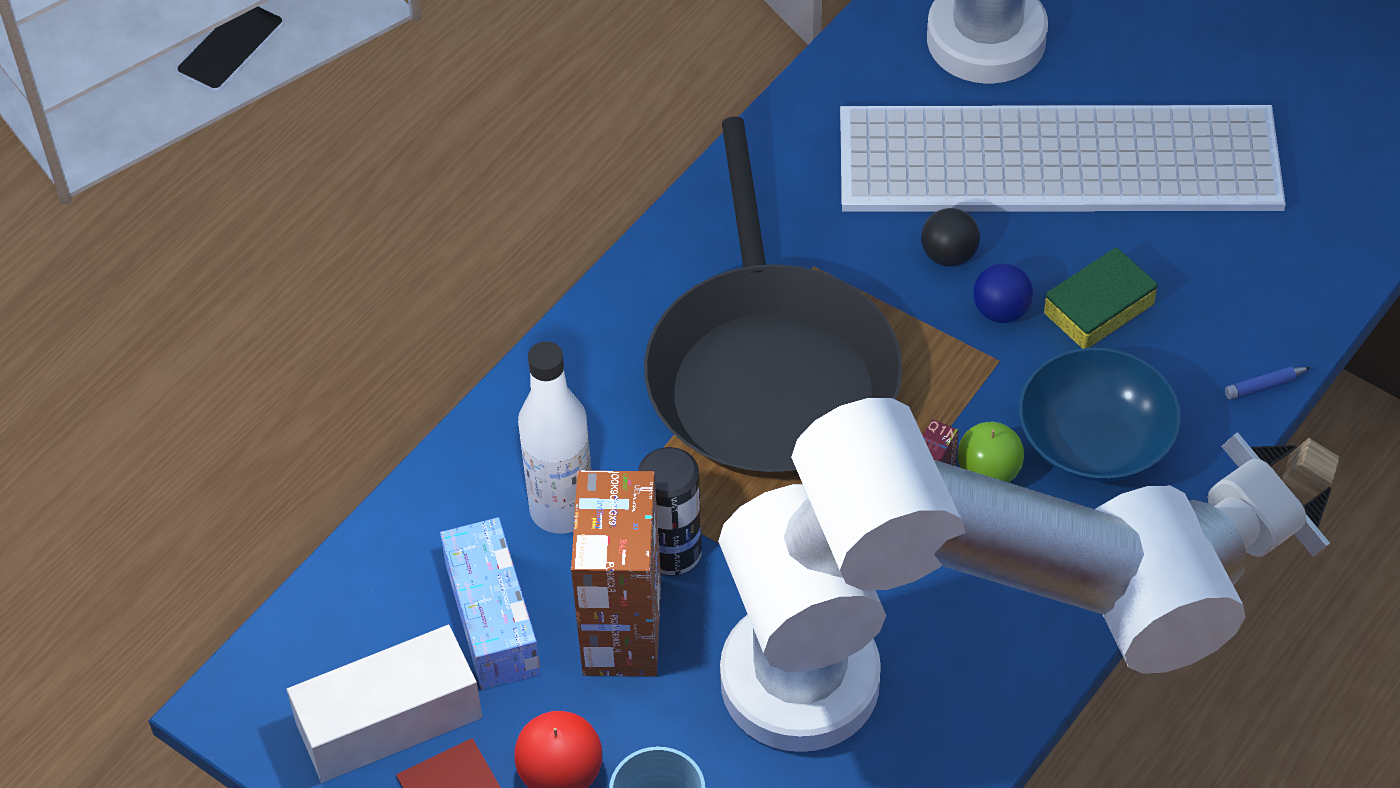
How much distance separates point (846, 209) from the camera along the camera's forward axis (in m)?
2.790

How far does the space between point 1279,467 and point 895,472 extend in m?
1.282

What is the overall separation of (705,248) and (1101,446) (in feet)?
1.445

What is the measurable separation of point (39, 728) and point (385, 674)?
3.073 feet

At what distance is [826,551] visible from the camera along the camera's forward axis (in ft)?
7.450

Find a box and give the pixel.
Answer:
[490,603]

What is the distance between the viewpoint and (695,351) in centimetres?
269.2

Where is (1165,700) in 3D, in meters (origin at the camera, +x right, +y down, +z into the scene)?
(0.527, 0.347, 3.205)

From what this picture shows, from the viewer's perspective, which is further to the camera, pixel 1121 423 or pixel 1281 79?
pixel 1281 79

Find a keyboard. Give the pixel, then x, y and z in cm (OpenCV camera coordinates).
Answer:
[1060, 158], at (35.8, -23.4, 281.1)

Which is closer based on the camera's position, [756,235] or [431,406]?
[756,235]

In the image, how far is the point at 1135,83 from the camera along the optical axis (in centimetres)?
288.7

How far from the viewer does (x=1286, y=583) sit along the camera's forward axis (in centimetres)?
329.3

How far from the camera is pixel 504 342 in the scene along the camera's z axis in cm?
352.4

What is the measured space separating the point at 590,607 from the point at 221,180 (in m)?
1.471

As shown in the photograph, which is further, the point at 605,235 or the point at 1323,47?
the point at 605,235

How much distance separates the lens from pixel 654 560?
2.424 metres

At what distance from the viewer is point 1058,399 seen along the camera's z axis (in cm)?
264.1

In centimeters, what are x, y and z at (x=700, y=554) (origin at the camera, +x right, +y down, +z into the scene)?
(0.0, 14.5, 255.1)
